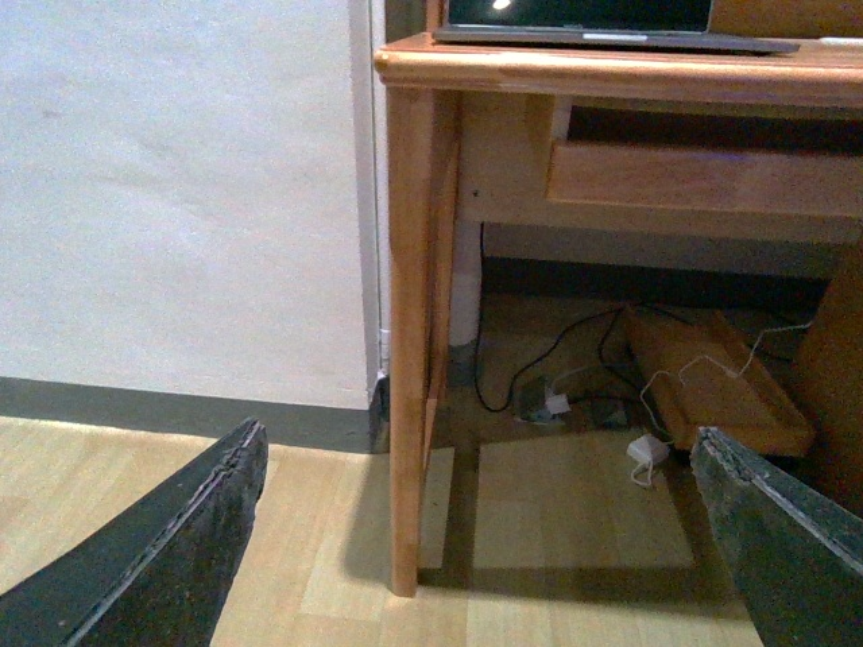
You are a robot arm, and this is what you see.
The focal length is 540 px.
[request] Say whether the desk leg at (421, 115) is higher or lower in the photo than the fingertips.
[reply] Higher
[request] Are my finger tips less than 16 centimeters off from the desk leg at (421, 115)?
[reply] No
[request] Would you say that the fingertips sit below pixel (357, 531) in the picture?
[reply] No
